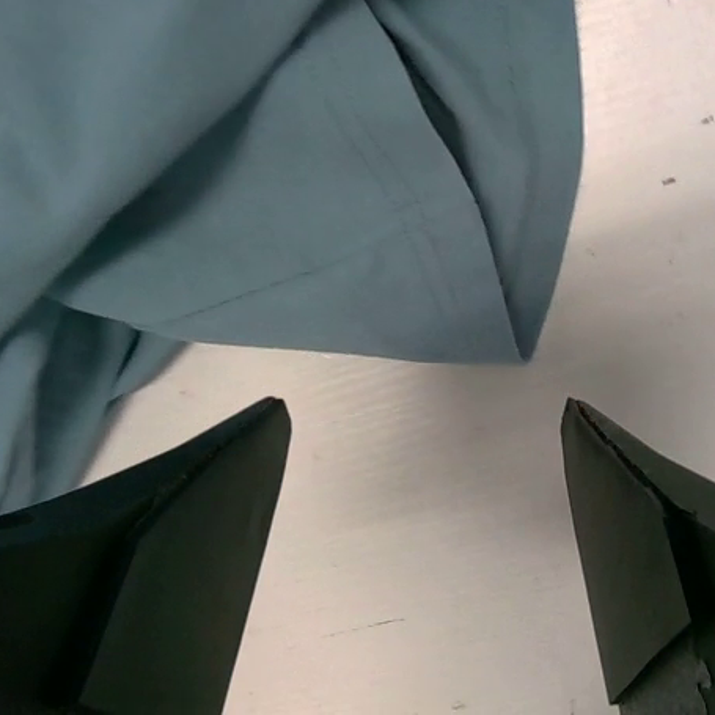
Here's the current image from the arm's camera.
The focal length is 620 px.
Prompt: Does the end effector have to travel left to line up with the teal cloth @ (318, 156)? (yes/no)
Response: Yes.

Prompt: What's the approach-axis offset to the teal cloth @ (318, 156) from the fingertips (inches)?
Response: ~3.1 inches.

